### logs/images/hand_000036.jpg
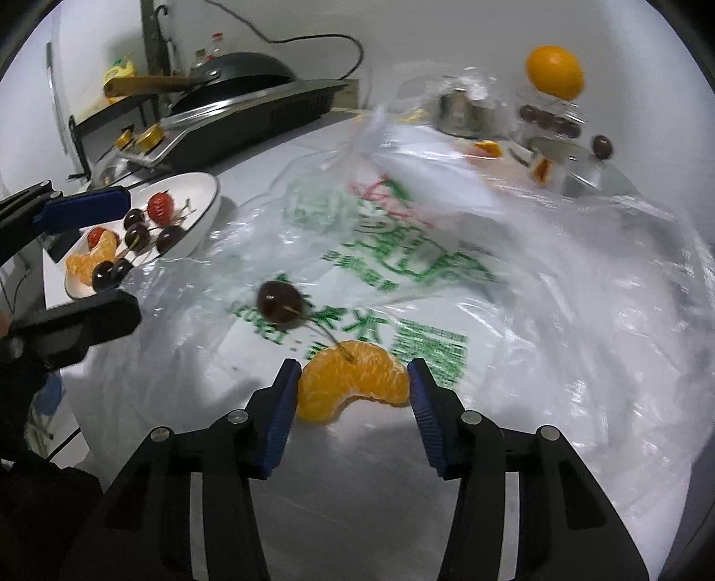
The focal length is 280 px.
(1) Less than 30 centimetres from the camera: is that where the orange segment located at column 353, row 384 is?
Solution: Yes
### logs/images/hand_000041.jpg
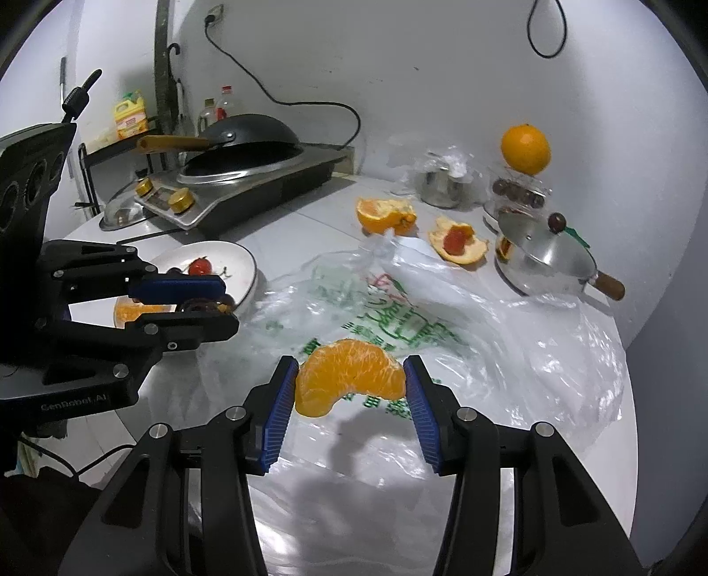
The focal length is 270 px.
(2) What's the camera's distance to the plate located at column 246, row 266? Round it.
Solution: 31 centimetres or so.
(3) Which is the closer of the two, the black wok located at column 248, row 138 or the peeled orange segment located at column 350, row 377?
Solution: The peeled orange segment is nearer.
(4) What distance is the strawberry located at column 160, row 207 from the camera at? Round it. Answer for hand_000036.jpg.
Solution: It's roughly 21 centimetres from the lens.
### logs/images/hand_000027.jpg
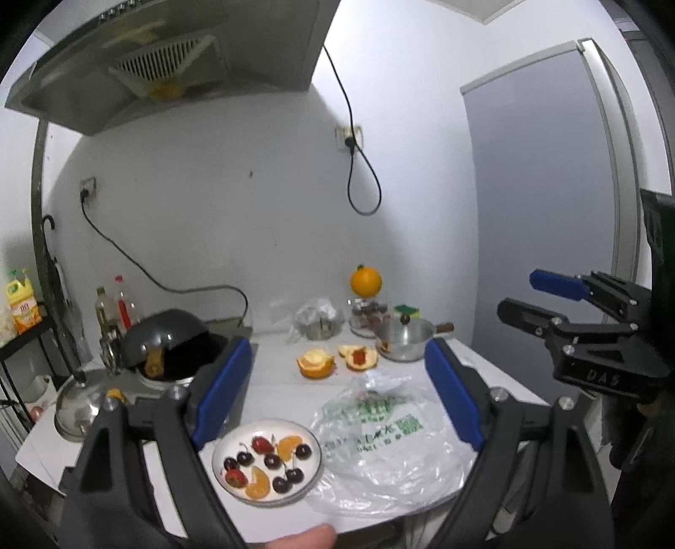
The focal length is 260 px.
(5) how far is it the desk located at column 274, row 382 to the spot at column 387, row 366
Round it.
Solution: Estimated: 29 centimetres.
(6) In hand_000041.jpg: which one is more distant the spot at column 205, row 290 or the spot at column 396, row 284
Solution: The spot at column 396, row 284.
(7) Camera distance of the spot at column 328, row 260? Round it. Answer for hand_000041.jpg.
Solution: I'd say 26 centimetres.
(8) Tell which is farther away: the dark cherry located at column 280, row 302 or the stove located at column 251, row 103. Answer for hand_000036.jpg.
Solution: That would be the stove.
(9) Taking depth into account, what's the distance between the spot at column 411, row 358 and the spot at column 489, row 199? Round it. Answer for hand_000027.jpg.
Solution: About 52 centimetres, straight-line.
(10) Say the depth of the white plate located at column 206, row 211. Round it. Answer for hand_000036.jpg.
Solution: Approximately 19 centimetres.
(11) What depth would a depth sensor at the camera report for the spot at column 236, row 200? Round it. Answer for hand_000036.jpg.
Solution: Roughly 27 centimetres.
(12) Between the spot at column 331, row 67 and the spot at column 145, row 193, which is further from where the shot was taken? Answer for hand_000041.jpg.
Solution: The spot at column 331, row 67 is more distant.
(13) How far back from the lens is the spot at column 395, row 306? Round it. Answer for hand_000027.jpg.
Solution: The camera is 96 centimetres from the spot at column 395, row 306.
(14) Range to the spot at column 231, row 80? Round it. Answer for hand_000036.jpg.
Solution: 36 centimetres.
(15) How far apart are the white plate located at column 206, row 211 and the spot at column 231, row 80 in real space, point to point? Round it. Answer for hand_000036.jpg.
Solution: Just about 39 centimetres.
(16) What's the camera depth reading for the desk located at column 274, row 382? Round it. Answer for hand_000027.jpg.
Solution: I'd say 59 centimetres.
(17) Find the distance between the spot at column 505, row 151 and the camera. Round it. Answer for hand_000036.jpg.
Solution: Maybe 38 centimetres.
